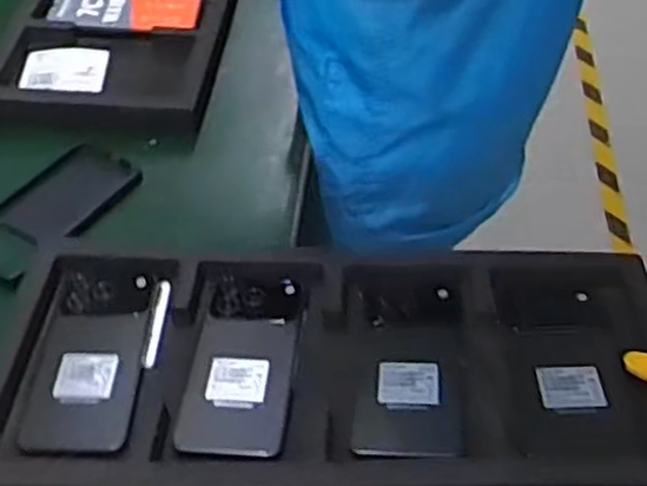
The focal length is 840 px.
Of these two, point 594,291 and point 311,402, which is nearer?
point 311,402

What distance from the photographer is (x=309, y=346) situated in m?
0.622

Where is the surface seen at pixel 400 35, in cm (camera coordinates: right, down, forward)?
(6.3, -17.0, 69.0)

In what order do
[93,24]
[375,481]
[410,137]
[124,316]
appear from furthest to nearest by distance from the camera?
[93,24]
[410,137]
[124,316]
[375,481]

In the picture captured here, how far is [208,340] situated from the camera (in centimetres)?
62.3

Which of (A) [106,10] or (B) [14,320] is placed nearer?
(B) [14,320]

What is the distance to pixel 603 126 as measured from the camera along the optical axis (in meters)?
2.054

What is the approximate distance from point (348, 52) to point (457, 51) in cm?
9.5

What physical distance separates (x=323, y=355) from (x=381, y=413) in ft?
0.218

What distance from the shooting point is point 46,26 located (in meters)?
0.901

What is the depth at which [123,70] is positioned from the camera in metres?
0.864

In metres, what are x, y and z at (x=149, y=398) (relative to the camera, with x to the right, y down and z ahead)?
(-0.123, 0.110, 0.592)

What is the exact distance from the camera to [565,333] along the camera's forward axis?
610mm

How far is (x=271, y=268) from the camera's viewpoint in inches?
26.43

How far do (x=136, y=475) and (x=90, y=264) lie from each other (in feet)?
0.631

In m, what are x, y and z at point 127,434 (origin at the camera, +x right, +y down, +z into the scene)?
(-0.134, 0.131, 0.572)

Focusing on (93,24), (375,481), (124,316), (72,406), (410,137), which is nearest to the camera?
(375,481)

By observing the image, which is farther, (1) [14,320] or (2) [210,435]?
(1) [14,320]

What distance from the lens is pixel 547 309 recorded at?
0.633m

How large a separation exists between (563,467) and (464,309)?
0.156m

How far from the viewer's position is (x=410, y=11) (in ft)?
2.188

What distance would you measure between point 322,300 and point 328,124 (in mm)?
209

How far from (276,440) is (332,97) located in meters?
0.344
